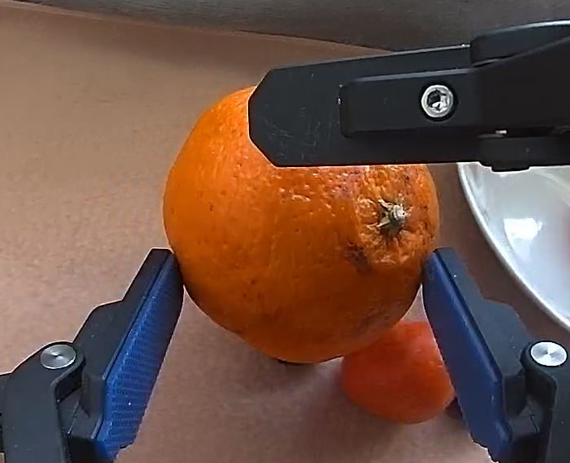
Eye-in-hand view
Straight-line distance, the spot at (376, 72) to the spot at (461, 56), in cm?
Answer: 1.5
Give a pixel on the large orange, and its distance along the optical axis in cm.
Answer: (300, 230), 10.2 cm
